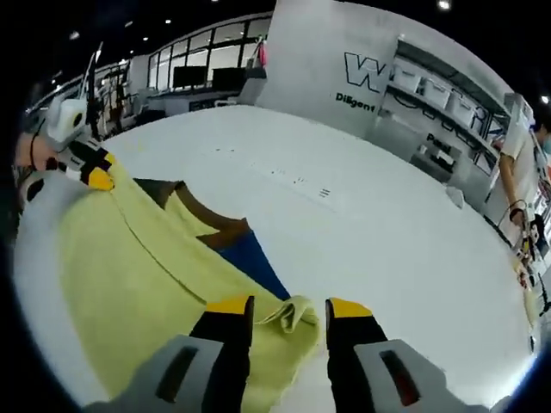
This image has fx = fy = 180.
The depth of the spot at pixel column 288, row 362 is 3.9 in.
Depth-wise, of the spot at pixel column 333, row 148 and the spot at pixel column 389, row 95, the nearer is the spot at pixel column 333, row 148.
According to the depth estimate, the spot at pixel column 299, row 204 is 9.8 in from the camera.
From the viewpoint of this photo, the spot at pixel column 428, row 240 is 9.8 in away.
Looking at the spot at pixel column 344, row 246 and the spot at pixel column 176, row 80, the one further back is the spot at pixel column 176, row 80.
